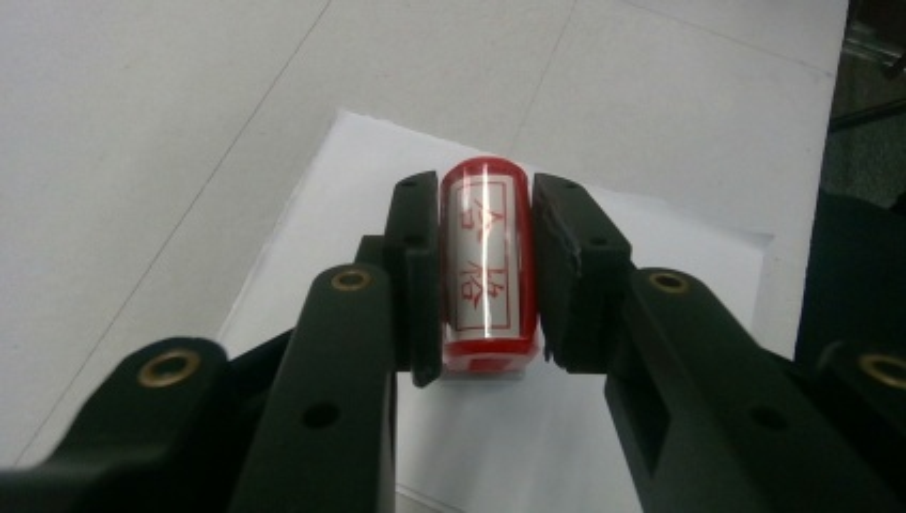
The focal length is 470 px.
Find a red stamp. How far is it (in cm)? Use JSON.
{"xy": [486, 261], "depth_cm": 9.7}
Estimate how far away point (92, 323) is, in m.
0.142
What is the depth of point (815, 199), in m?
0.166
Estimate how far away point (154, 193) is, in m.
0.157
